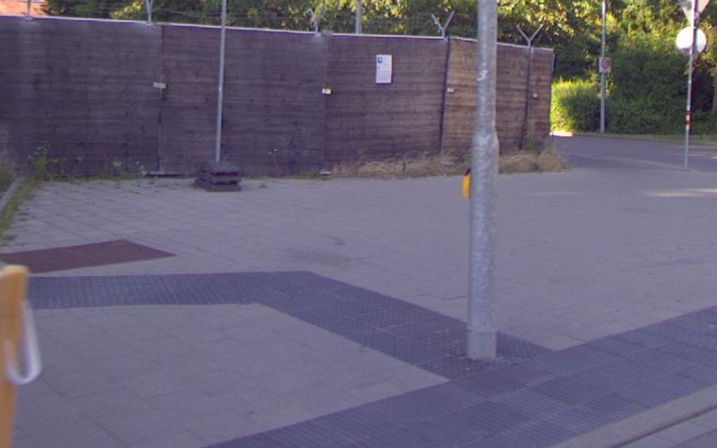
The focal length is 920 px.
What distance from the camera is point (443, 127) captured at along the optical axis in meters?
15.2

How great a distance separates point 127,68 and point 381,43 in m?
4.00

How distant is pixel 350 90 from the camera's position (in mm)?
14049

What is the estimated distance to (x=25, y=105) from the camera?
473 inches

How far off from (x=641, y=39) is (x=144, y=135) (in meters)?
26.2

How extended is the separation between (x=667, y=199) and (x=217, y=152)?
6119mm

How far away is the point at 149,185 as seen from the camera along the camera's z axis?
38.6 feet

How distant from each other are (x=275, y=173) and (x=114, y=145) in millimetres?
2393

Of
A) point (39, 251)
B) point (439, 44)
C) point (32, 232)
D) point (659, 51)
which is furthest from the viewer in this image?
point (659, 51)

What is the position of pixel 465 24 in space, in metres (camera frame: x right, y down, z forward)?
(2.04, -3.65, 17.26)

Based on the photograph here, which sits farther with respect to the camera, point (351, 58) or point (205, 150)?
point (351, 58)

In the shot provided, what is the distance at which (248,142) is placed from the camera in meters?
13.4

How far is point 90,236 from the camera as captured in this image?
8.21 meters

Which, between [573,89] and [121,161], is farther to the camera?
[573,89]

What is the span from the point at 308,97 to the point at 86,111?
322 cm

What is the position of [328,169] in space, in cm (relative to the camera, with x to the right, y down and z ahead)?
(-45, -81, 1394)

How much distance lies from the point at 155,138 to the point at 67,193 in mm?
2190

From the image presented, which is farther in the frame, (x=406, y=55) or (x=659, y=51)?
(x=659, y=51)

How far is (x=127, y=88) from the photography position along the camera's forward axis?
1254cm

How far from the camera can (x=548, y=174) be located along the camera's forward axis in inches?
595

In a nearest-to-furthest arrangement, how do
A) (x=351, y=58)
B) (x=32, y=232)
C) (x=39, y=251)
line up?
(x=39, y=251), (x=32, y=232), (x=351, y=58)

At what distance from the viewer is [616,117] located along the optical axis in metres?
35.1

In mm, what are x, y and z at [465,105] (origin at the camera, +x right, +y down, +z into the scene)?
(1796, -1941, 15503)
